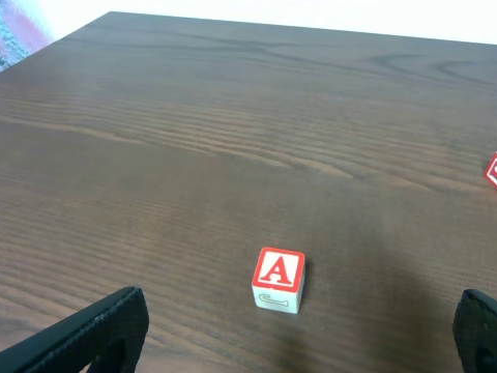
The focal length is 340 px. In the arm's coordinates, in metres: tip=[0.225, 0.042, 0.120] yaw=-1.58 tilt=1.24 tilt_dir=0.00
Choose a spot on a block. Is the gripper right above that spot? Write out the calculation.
Block: pixel (278, 284)
Where the gripper would land: below the image
Offset right in the image ≈ -0.012 m
Offset up in the image ≈ 0.063 m
Image right, in the arm's axes = (cos(yaw), sin(yaw)) = (cos(-1.58), sin(-1.58)) = (-0.009, -1.000)
Image up, in the arm's axes = (-sin(yaw), cos(yaw)) = (1.000, -0.009)
Move = offset right × image right + offset up × image up = -0.012 × (-0.009, -1.000) + 0.063 × (1.000, -0.009) = (0.063, 0.011) m
New position = tip + move = (0.225, 0.042) + (0.063, 0.011) = (0.288, 0.053) m
Distance to move = √(0.063² + 0.011²) = 0.064 m
Lined up (within 0.02 m)? 0.064 ≥ 0.02, so no
